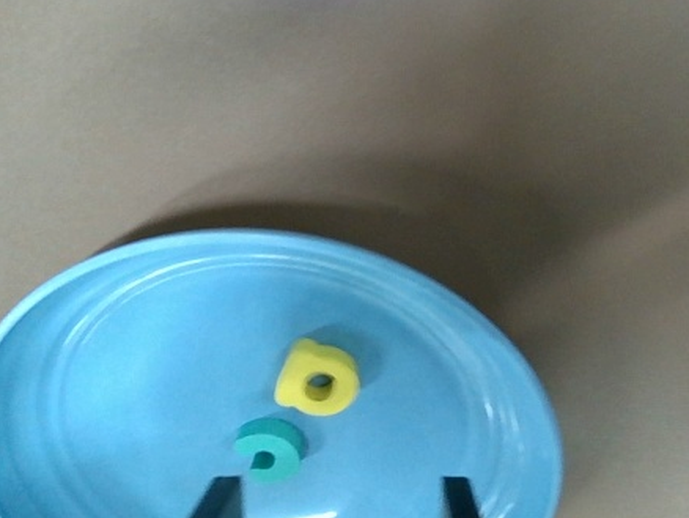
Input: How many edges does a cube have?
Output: Twelve edges
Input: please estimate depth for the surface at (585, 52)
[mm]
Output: Around 160mm.
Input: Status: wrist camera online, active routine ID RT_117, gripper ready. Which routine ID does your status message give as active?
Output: The active routine ID is RT_117.
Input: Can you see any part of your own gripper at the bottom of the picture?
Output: Yes, two dark fingertips show at the bottom edge.
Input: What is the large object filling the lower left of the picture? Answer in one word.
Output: Plate
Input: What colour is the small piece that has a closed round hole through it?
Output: Bright yellow
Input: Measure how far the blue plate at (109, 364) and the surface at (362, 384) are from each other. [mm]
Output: They're about 84mm apart.
